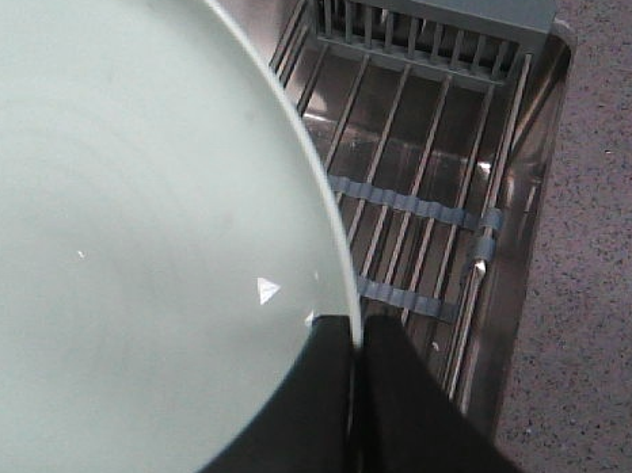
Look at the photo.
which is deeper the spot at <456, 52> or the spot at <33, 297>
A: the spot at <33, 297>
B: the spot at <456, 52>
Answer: B: the spot at <456, 52>
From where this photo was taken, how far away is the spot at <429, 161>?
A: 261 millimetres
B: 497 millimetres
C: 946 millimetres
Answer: B: 497 millimetres
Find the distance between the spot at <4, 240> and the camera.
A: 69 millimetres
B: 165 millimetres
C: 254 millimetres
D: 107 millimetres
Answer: B: 165 millimetres
